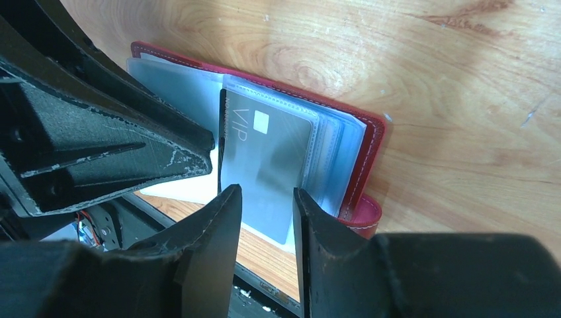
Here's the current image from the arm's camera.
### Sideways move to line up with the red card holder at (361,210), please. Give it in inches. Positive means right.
+1.9

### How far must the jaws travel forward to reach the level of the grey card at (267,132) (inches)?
0.8

